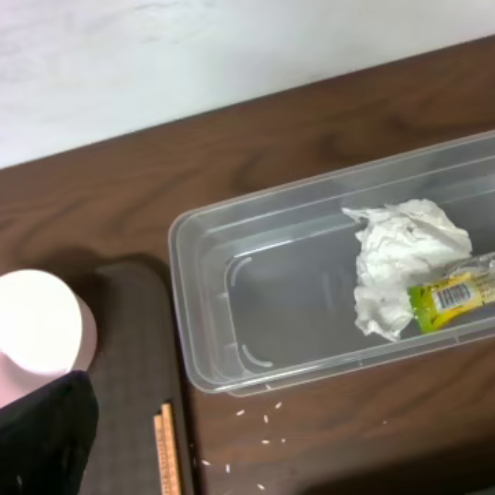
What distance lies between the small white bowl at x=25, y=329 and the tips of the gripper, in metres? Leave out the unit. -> 0.41
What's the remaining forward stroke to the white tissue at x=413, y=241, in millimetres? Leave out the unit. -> 274
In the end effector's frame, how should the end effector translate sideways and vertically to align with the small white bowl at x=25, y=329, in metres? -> 0.26 to the left and 0.17 down
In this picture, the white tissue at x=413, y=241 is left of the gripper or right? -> right
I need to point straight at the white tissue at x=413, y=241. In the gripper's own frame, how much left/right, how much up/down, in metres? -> 0.09 to the right and 0.08 down
